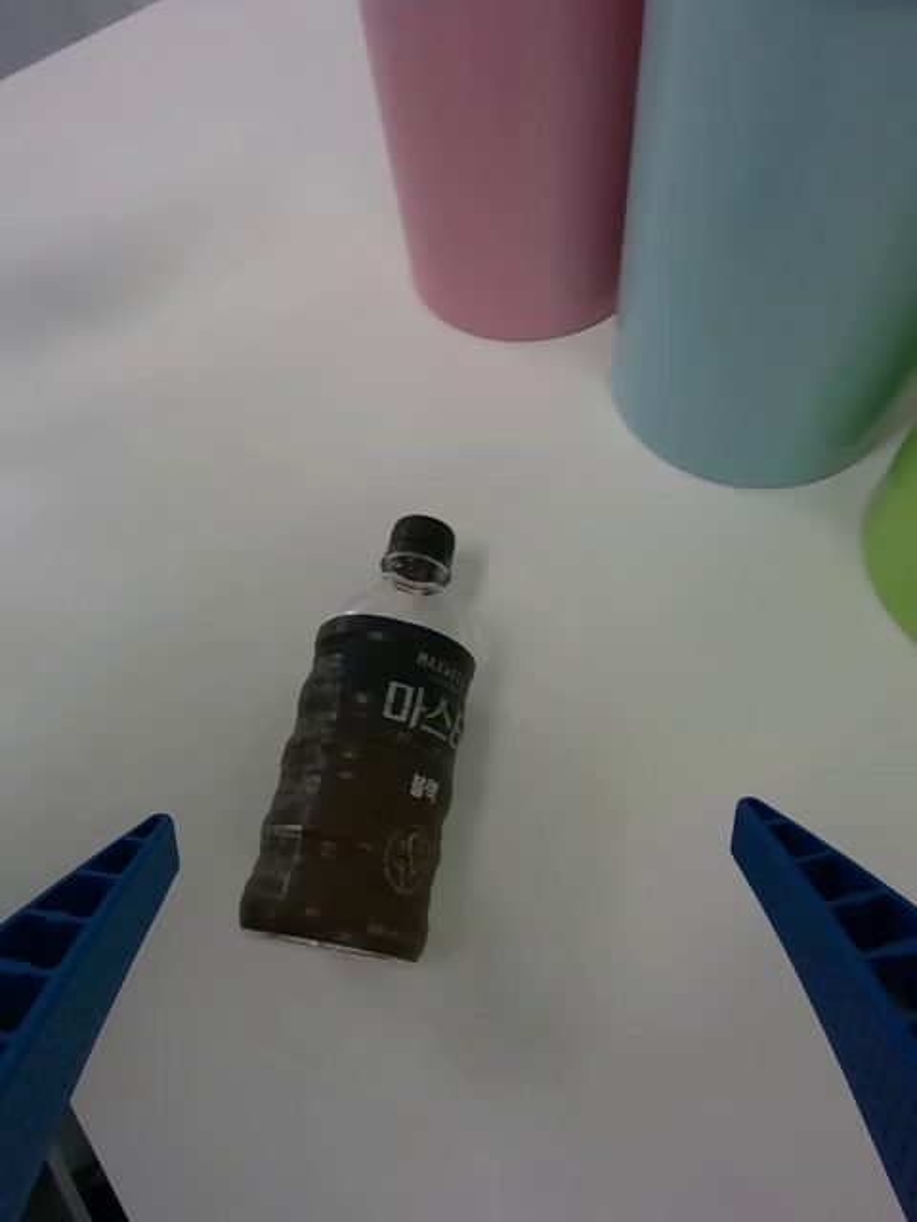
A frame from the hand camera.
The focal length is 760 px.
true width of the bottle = 64 mm
